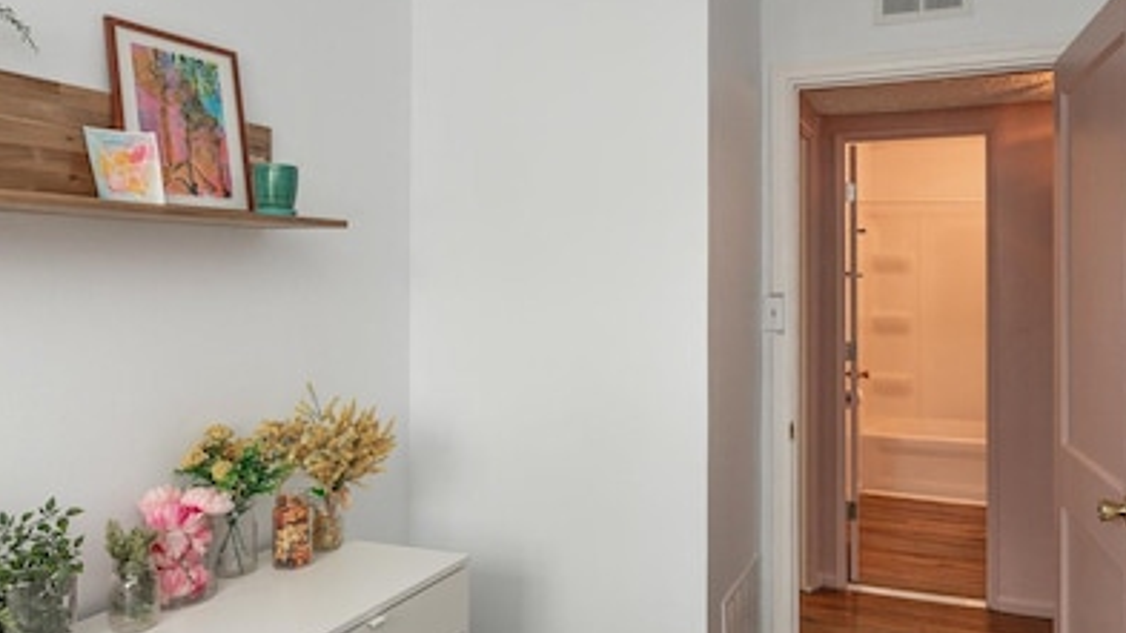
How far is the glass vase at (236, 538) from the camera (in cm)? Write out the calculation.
Endpoints: (235, 508), (235, 578)
Physical span ≈ 15.0 cm
Span in the image = 578 - 508 = 70 px
Focal length ≈ 830 px
Depth = focal length × physical span / span in the image = 830 × 15.0 / 70 = 177.9 cm
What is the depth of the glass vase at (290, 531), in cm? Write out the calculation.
Endpoints: (293, 493), (293, 569)
Physical span ≈ 16.8 cm
Span in the image = 569 - 493 = 76 px
Depth = focal length × physical span / span in the image = 830 × 16.8 / 76 = 183.5 cm
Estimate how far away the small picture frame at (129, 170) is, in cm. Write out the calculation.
Endpoints: (89, 165), (161, 165)
Physical span ≈ 13.9 cm
Span in the image = 161 - 89 = 72 px
Depth = focal length × physical span / span in the image = 830 × 13.9 / 72 = 160.2 cm
